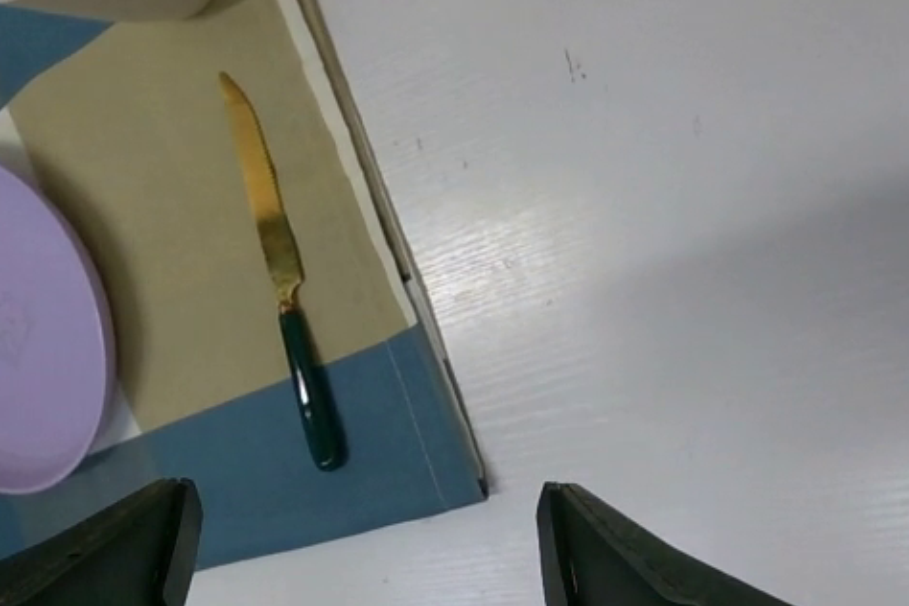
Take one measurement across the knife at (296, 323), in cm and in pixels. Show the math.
Actual span ≈ 18.7 cm
Opposite edges: (240, 88), (331, 469)
Span in the image = √((331 − 240)² + (469 − 88)²) = 392 px
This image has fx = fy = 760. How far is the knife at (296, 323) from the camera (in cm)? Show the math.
Depth = focal length × actual span / span in the image = 760 × 18.7 / 392 = 36.3 cm
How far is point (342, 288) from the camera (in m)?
0.36
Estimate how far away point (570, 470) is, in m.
0.34
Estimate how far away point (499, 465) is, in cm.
35.4
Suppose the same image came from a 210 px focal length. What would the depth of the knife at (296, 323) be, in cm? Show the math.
Depth = focal length × actual span / span in the image = 210 × 18.7 / 392 = 10.0 cm
